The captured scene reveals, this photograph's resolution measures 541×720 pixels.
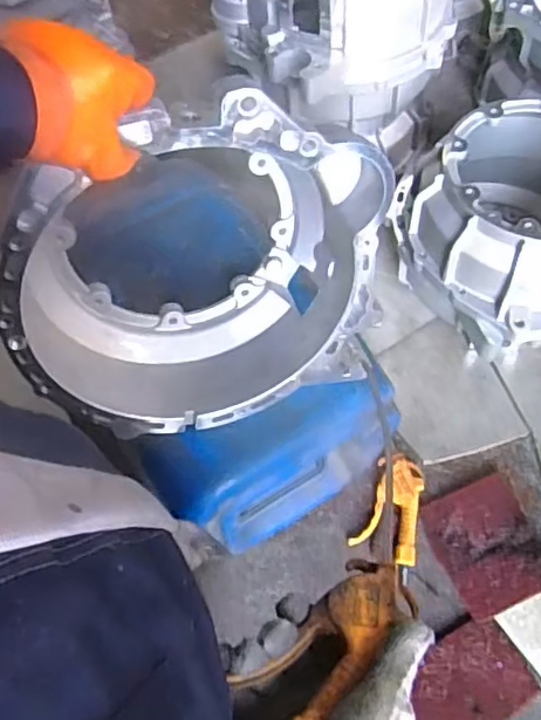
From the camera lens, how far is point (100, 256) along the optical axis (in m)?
0.835

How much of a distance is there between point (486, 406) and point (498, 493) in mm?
134

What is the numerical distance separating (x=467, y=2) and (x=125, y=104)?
1.043 meters

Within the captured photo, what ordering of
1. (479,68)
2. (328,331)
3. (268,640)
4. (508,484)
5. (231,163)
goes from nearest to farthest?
1. (268,640)
2. (328,331)
3. (508,484)
4. (231,163)
5. (479,68)

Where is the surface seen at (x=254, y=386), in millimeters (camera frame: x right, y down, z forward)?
(-16, 26, 700)

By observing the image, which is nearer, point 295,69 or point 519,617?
point 519,617

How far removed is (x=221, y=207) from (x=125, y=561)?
65.0cm

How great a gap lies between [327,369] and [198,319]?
0.156 meters

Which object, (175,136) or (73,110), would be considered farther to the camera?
(175,136)

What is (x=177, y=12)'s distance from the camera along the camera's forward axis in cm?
144.7

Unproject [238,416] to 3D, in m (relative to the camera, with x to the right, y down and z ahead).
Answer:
(-0.033, 0.057, 0.712)

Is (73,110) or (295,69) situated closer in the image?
(73,110)

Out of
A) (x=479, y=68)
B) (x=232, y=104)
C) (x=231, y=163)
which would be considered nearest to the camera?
(x=232, y=104)

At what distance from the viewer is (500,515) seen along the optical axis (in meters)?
0.889

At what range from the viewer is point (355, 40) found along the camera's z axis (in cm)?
89.9

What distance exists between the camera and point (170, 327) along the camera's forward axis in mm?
749

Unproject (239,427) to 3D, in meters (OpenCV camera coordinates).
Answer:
(-0.032, 0.069, 0.714)

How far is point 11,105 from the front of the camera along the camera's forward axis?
40.6 centimetres

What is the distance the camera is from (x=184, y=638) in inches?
12.01

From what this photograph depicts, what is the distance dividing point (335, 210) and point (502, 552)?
0.505 meters

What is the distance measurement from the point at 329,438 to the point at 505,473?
0.328m

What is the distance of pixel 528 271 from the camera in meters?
0.814

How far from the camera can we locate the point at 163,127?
1.587ft
